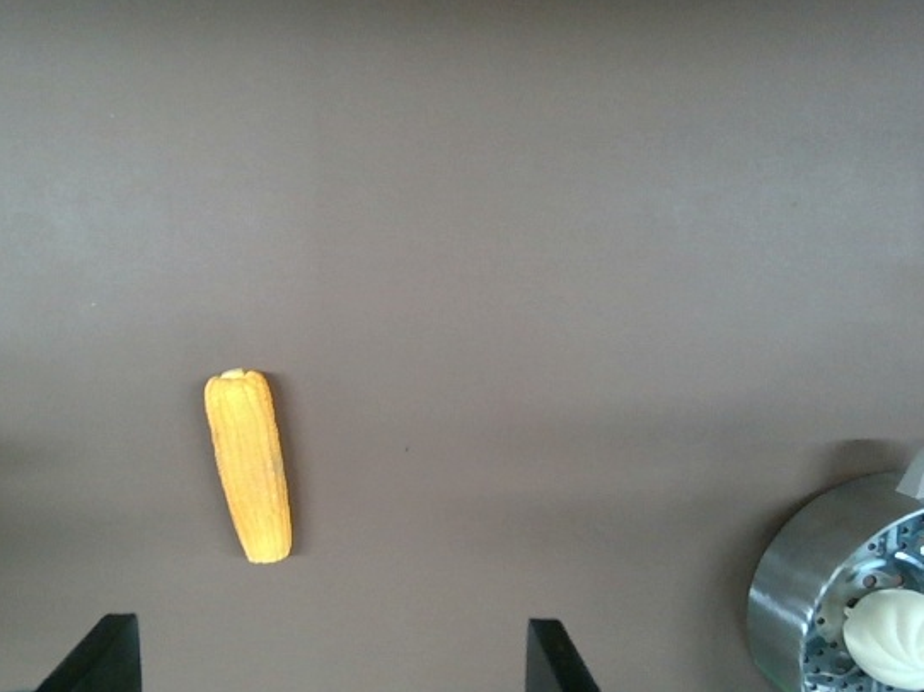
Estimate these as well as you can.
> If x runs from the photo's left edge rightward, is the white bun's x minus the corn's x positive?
yes
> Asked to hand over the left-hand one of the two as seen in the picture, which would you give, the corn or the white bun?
the corn
